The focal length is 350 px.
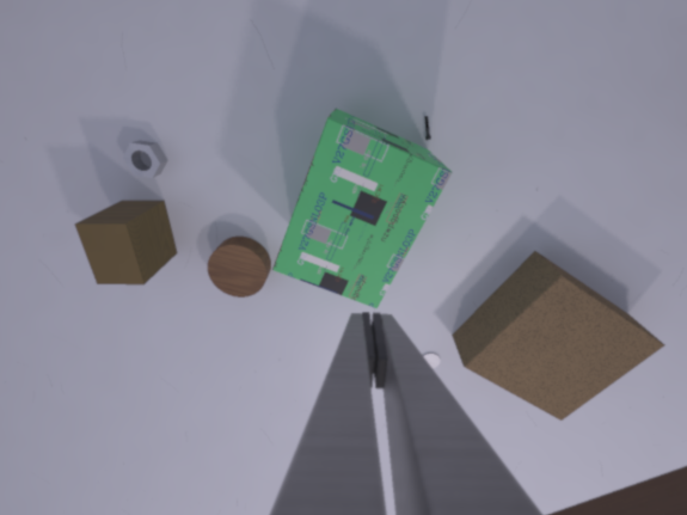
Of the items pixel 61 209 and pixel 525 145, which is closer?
pixel 525 145

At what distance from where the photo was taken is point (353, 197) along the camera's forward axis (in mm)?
218

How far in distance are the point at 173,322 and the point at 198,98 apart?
222 millimetres

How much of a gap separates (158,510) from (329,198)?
0.583 metres

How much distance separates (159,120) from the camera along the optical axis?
0.281m

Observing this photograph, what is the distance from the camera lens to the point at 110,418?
43.8 cm

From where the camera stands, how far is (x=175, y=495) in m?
0.506

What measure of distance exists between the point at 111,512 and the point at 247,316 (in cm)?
44.7

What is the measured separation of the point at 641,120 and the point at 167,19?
35.4cm

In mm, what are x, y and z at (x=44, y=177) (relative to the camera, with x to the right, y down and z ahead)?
(-257, -69, 305)

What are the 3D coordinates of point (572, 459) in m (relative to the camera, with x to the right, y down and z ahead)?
(0.286, 0.252, 0.439)

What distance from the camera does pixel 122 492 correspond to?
50.8 centimetres

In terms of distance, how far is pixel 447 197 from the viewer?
30.0 cm

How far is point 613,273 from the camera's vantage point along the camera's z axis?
0.325m

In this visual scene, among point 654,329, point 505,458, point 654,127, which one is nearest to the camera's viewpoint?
point 654,127

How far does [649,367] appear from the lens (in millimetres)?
371

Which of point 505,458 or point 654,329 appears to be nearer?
point 654,329
